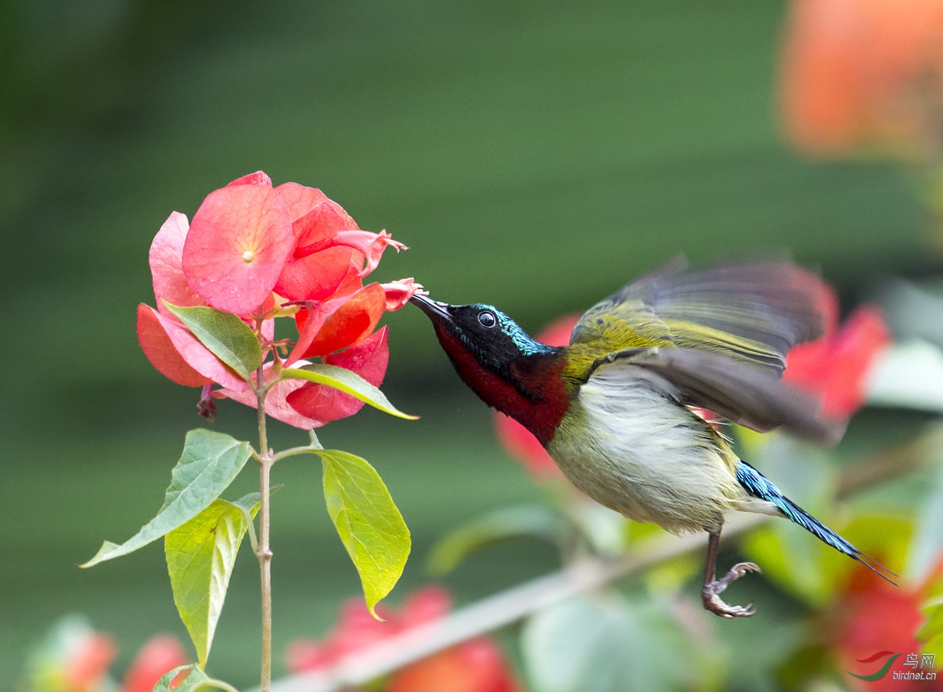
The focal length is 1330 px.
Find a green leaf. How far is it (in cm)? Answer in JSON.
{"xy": [205, 565], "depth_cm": 21.0}
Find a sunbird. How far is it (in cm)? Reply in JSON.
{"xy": [660, 393], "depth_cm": 25.3}
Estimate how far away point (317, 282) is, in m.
0.220
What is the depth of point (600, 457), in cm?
24.8
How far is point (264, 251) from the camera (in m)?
0.210
